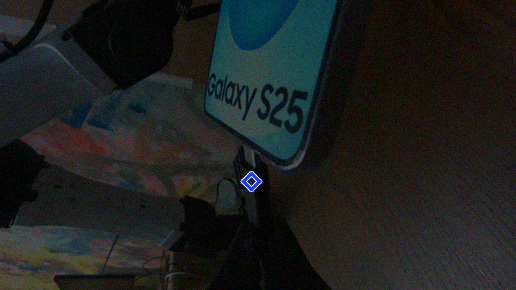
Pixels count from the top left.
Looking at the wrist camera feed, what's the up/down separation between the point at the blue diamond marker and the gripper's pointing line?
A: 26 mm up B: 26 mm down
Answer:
A
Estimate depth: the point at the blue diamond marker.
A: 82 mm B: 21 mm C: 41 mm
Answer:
A
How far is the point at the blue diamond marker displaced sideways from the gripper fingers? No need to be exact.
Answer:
1 mm to the left.
